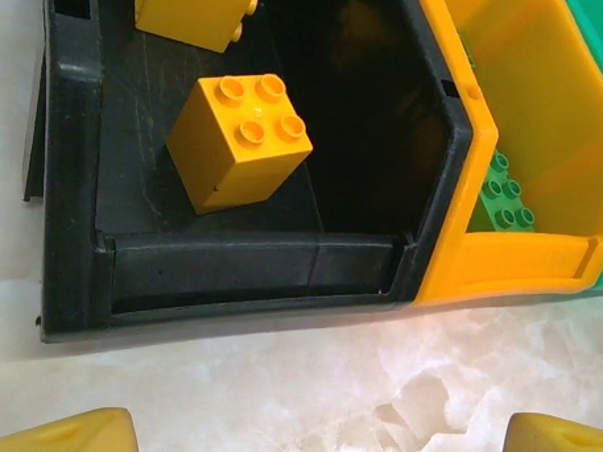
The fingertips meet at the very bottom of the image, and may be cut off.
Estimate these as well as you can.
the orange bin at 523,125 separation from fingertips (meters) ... 0.235
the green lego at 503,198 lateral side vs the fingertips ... right
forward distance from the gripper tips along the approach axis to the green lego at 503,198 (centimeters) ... 17.8
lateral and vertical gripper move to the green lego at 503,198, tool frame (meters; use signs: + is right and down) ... [0.093, 0.020]
